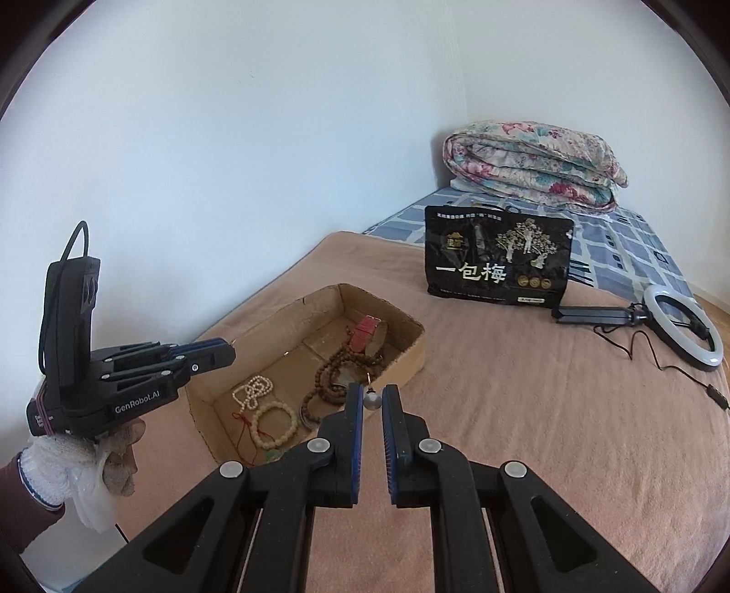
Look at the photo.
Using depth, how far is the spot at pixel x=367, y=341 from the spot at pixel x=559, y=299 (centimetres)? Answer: 32.3 cm
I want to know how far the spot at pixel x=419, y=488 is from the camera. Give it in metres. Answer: 0.068 m
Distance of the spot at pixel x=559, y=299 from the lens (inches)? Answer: 15.0 in
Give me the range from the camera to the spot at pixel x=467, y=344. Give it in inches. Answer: 14.4 in
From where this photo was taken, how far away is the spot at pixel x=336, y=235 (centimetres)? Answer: 65.9 cm
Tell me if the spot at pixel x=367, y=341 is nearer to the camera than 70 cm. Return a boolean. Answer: true
